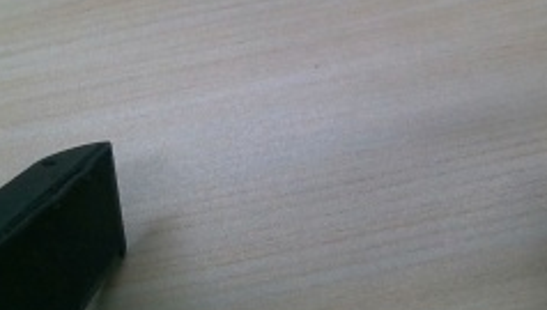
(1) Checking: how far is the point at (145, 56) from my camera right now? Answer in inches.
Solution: 5.0 inches.
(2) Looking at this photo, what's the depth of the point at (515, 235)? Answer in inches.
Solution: 3.9 inches.
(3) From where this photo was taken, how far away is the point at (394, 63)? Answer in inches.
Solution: 4.7 inches.
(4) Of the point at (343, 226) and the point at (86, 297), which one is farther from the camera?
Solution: The point at (343, 226).
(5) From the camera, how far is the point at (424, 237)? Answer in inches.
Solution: 4.0 inches.
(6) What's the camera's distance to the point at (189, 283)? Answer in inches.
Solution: 4.0 inches.
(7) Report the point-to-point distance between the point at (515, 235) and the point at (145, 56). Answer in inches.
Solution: 3.7 inches.
